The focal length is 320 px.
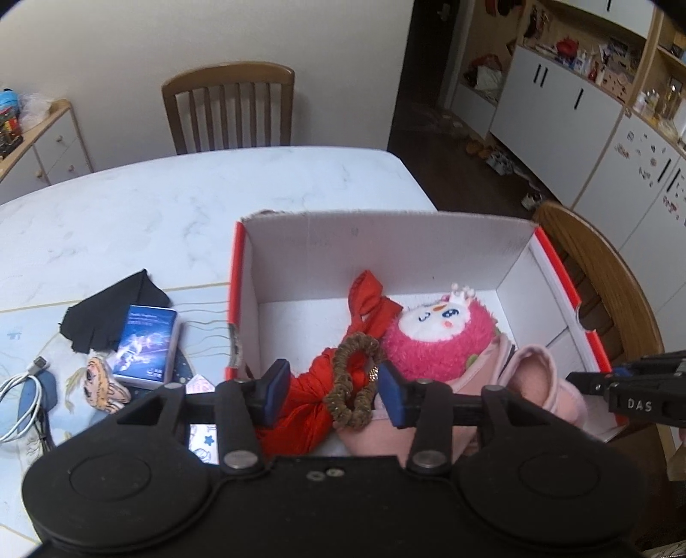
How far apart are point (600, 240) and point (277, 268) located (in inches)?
21.04

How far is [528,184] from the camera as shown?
75.78 inches

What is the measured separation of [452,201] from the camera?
170.8 centimetres

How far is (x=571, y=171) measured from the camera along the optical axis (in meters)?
1.416

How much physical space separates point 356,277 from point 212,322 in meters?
0.149

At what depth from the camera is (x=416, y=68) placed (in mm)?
2253

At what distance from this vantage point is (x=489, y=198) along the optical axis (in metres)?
1.785

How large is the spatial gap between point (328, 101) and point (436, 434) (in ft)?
4.107

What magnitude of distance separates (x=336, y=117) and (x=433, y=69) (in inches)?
76.86

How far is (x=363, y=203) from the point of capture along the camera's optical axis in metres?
0.431

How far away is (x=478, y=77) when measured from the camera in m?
2.044

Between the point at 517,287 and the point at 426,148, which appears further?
the point at 426,148

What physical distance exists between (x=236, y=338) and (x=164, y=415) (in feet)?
0.362

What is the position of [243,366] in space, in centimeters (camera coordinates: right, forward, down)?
(-5.7, 18.6, 4.5)

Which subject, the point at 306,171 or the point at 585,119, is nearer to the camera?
the point at 306,171

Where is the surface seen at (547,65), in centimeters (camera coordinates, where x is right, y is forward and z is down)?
(133.1, 129.4, -143.9)

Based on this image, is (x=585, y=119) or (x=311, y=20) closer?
(x=311, y=20)

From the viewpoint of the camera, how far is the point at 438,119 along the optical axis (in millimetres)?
2354

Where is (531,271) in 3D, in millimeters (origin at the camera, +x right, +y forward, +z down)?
(199, 283, -21)

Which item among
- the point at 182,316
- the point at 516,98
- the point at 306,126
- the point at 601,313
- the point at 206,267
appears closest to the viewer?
the point at 182,316

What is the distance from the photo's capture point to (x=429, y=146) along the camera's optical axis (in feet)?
6.935

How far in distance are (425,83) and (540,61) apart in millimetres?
1232

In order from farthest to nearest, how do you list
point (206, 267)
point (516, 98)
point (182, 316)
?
point (516, 98) → point (206, 267) → point (182, 316)
